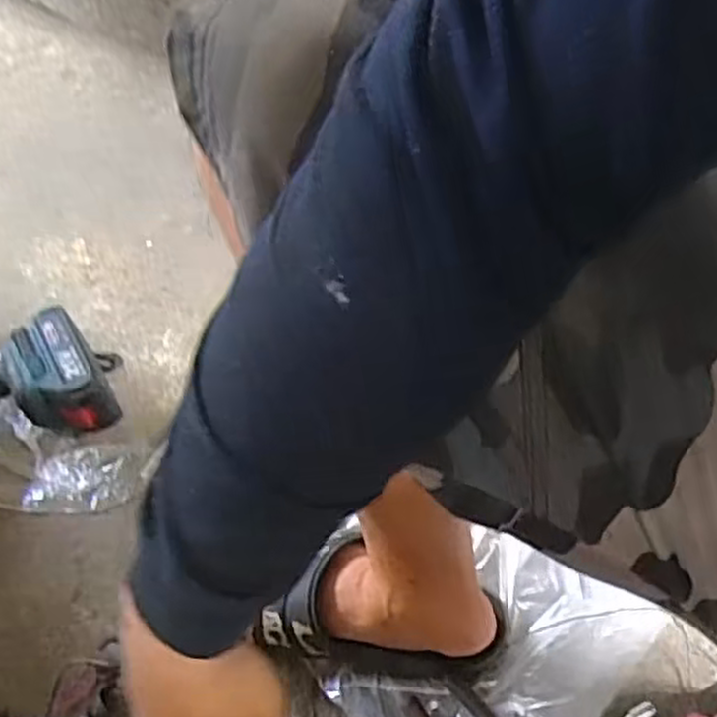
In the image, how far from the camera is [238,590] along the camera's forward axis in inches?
11.87

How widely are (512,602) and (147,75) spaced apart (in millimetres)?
850

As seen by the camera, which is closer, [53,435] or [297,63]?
[297,63]

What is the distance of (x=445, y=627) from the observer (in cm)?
57.9

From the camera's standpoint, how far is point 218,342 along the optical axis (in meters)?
0.285

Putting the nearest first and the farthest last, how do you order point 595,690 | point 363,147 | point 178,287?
point 363,147 < point 595,690 < point 178,287

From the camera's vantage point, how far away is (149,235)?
0.935m

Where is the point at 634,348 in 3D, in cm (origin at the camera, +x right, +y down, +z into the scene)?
(11.2, -0.3, 31.1)

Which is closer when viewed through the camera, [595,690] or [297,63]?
[297,63]

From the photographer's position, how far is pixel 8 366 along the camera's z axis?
2.529ft

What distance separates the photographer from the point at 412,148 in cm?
21.9

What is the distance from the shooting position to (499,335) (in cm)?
26.8

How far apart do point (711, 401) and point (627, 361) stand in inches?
1.47

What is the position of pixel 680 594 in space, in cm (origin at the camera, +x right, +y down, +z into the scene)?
(14.6, 10.6, 33.1)

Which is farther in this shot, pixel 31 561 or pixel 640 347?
pixel 31 561

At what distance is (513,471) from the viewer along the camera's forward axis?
1.135 feet

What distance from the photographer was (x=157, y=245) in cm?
92.7

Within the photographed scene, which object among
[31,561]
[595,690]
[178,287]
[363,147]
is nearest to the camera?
[363,147]

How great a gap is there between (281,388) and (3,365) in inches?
23.81

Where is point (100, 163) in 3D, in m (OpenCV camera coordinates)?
(-0.312, -0.231, 1.011)

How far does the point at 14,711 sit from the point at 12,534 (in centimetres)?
16.5

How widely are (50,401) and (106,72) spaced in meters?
0.564

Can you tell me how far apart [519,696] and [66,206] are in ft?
2.450
